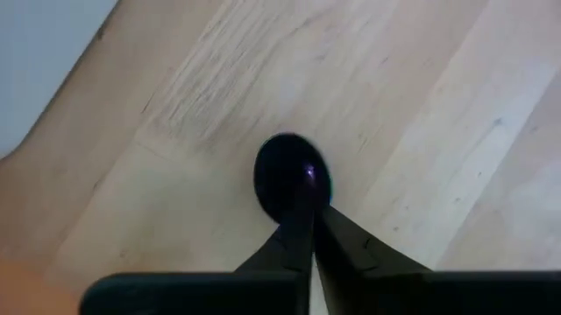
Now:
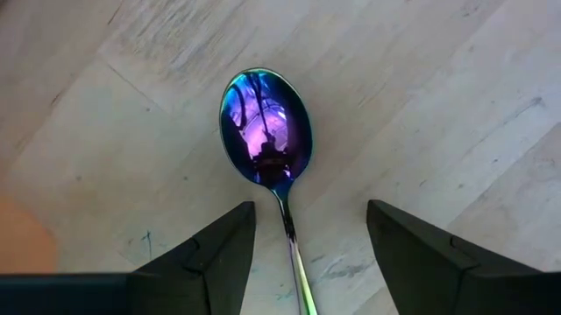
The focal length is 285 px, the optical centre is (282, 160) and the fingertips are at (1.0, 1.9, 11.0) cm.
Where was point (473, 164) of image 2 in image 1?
[463, 179]
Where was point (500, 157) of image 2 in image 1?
[483, 169]
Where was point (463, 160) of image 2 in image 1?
[454, 178]
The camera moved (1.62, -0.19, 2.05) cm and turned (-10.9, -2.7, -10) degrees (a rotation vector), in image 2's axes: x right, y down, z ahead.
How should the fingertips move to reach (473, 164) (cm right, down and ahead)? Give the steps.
Same point in image 1: (463, 179)
Lens distortion: small
Corrected for the turn = (463, 179) rotated by (10.9, 2.7, 10) degrees = (480, 158)
Shift in x = 480 - 473 = 7 px, too small to triangulate
Depth by eye ~ 9.0 cm
Right of the camera = (x - centre x) * depth / focal length = (473 - 282) * 9.0 / 285 = 6.0 cm
Down from the camera = (y - centre y) * depth / focal length = (164 - 160) * 9.0 / 285 = 0.1 cm
From the fingertips = (right, down, depth) - fingertips = (6.0, 0.1, 9.0) - (1.0, 1.9, 11.0) = (5.0, -1.8, -2.0) cm
Is that point where the fingertips would close? no
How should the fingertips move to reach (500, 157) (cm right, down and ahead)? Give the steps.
Same point in image 1: (483, 169)
Lens distortion: small
Corrected for the turn = (483, 169) rotated by (10.9, 2.7, 10) degrees = (504, 152)
Shift in y = 152 - 157 = -5 px, too small to triangulate
Depth by eye ~ 9.0 cm
Right of the camera = (x - centre x) * depth / focal length = (500 - 282) * 9.0 / 285 = 6.9 cm
Down from the camera = (y - centre y) * depth / focal length = (157 - 160) * 9.0 / 285 = -0.1 cm
From the fingertips = (right, down, depth) - fingertips = (6.9, -0.1, 9.0) - (1.0, 1.9, 11.0) = (5.9, -2.0, -2.0) cm
Is that point where the fingertips would close? no
